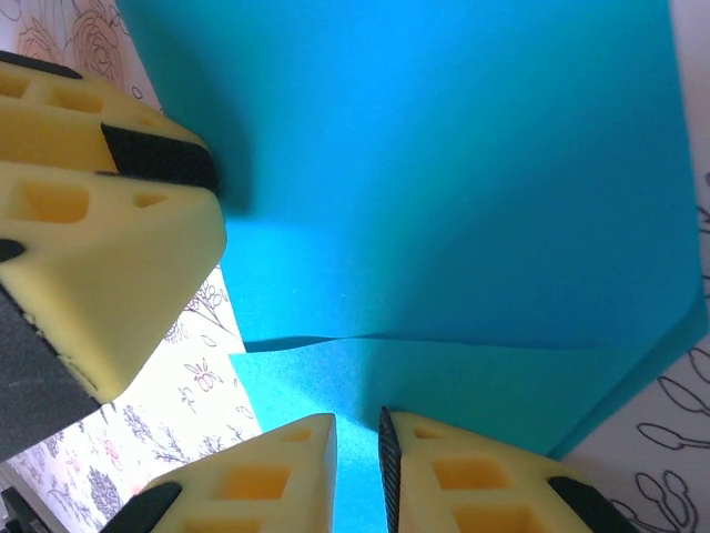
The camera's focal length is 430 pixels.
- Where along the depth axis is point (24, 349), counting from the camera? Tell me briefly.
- It's about 6.0 cm away.
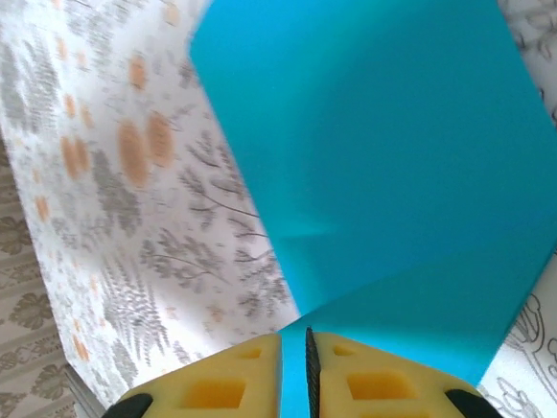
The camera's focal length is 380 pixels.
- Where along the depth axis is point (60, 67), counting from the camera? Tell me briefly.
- It's about 30.1 cm away.
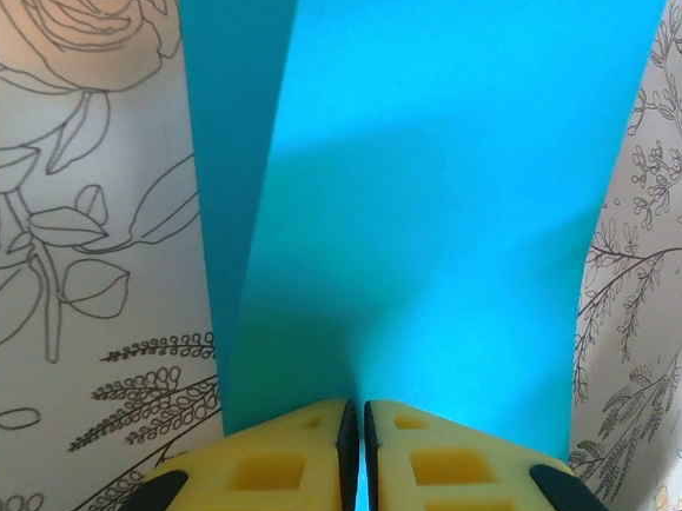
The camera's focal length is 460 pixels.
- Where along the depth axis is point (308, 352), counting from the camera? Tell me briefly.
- It's about 8.8 cm away.
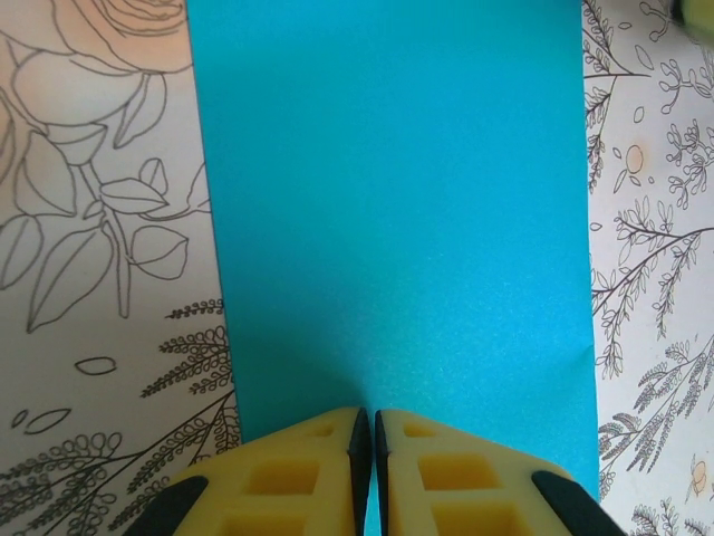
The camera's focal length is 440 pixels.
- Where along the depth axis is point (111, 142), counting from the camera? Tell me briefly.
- It's about 6.8 cm away.
